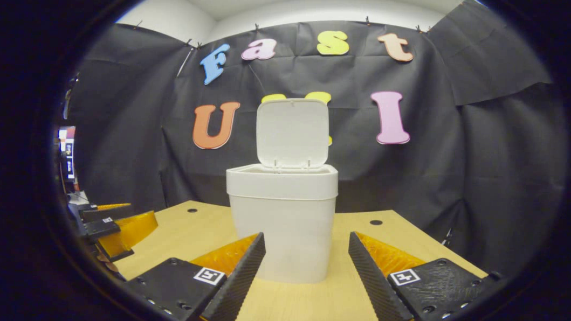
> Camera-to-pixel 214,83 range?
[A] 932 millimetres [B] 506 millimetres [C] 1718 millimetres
A
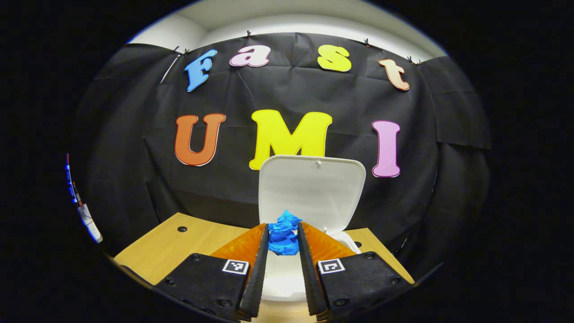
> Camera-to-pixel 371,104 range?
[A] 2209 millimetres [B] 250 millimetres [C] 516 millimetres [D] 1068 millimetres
C
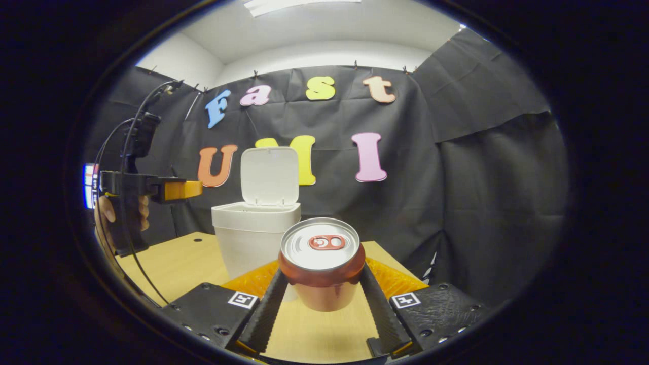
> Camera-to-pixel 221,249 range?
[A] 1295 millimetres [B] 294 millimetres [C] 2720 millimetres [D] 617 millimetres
B
